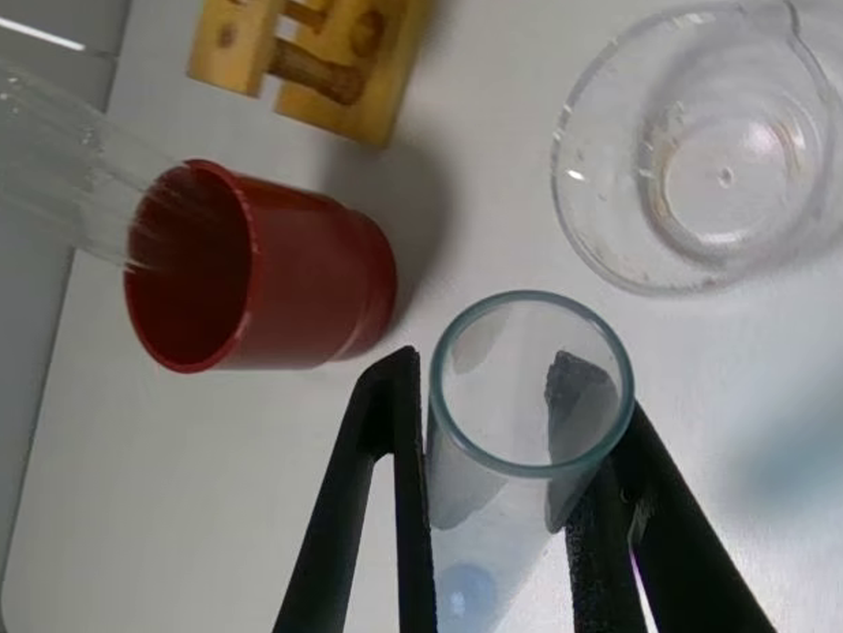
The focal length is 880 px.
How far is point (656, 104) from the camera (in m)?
0.31
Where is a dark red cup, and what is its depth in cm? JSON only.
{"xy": [261, 292], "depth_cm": 32.0}
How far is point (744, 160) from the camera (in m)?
0.30
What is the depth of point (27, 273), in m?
0.53
